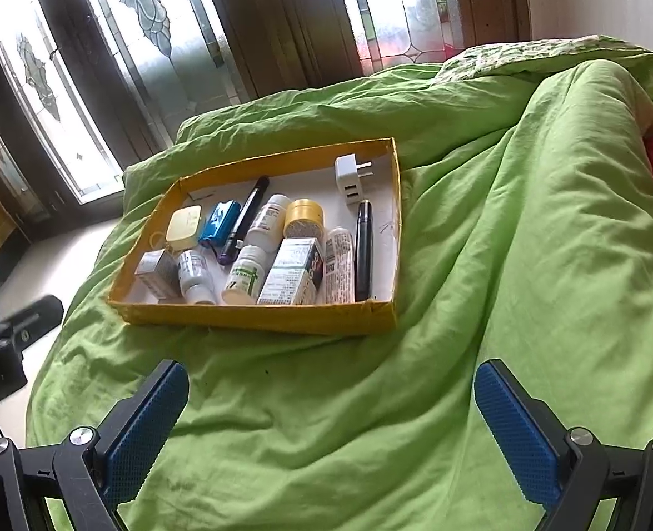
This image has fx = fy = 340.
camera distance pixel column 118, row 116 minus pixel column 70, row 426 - 37 inches
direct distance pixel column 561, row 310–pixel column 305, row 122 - 16 inches
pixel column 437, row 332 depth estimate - 9 inches
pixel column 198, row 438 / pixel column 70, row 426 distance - 7 inches
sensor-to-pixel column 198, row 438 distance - 10 inches
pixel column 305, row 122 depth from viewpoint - 17 inches
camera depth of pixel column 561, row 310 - 5 inches
